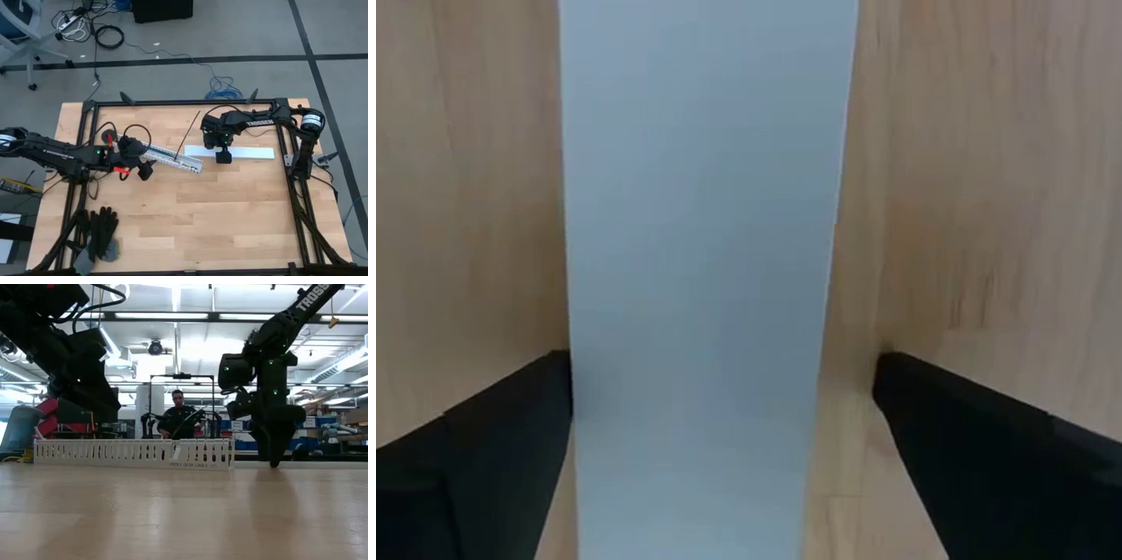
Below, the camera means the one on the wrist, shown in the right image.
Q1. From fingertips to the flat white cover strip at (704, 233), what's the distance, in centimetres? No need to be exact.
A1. 4 cm

